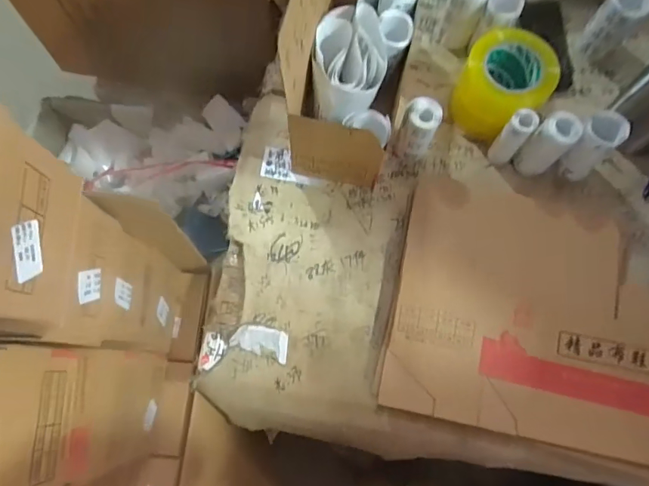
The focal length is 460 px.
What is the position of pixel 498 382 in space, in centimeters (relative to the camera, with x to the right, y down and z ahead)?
(22.9, 18.6, 60.5)

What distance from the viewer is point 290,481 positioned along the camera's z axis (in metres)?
1.035

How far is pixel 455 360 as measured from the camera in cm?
61.5

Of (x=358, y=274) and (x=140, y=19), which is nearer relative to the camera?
(x=358, y=274)

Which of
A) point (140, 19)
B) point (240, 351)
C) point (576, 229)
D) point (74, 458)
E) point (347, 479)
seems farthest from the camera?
point (140, 19)

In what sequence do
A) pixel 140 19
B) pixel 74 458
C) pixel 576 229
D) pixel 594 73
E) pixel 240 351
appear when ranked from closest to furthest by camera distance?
1. pixel 74 458
2. pixel 240 351
3. pixel 576 229
4. pixel 594 73
5. pixel 140 19

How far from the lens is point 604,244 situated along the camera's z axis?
2.274 feet

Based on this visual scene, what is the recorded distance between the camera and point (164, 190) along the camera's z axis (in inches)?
38.09

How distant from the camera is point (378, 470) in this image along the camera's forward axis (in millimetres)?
966

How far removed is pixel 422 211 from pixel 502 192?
0.142 m

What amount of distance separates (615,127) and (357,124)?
36.1 cm

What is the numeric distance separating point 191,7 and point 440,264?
89.7 cm

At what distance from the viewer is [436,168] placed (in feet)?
2.378

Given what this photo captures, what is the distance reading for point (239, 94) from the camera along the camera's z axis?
123.6 cm

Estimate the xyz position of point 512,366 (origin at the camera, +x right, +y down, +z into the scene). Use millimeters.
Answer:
(254, 169, 621)

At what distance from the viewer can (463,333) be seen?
62.6 cm

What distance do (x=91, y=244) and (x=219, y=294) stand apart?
240 mm

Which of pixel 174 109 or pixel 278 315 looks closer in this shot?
pixel 278 315

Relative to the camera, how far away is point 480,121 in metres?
0.729

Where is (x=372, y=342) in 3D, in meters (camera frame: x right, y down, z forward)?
(0.066, 0.141, 0.638)

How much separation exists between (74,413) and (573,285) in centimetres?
64.8

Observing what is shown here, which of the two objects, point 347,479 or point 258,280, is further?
point 347,479

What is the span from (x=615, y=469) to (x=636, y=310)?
0.715 feet
